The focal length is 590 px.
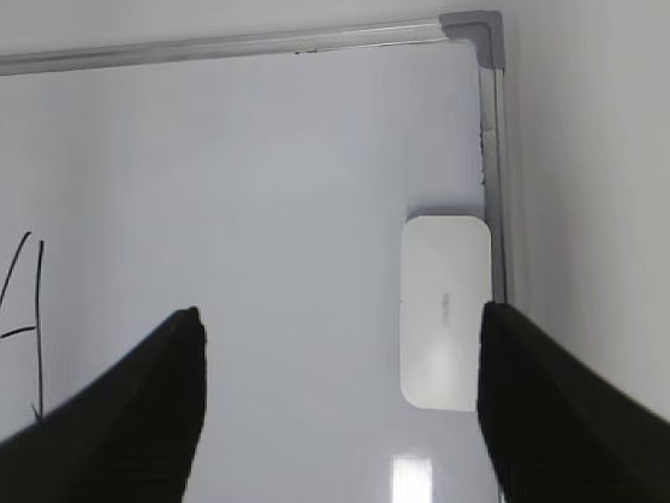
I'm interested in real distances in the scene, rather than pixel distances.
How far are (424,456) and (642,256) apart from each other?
0.666 ft

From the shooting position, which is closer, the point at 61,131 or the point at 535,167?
the point at 535,167

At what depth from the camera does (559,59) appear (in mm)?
428

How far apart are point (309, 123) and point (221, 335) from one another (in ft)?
0.583

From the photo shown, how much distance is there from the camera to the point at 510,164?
430 millimetres

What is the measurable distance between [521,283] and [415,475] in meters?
0.152

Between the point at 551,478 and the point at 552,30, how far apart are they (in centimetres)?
41.7

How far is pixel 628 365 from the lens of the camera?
40.0 centimetres

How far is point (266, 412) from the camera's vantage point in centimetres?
44.1

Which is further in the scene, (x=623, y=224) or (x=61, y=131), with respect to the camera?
(x=61, y=131)

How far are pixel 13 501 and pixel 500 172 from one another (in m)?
0.404

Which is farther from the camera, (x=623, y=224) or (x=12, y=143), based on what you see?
(x=12, y=143)

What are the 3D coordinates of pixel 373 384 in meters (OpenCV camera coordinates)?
(0.028, 0.095, 0.427)

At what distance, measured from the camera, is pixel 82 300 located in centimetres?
48.5

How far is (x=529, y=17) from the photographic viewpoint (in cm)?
43.6

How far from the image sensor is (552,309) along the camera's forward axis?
41.4 centimetres

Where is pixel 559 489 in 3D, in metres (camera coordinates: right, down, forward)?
(0.032, 0.033, 0.085)

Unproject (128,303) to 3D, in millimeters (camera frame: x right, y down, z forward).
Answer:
(-164, 41, 476)

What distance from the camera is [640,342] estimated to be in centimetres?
39.9

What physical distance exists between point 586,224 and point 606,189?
0.029 metres

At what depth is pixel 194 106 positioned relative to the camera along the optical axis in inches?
19.07
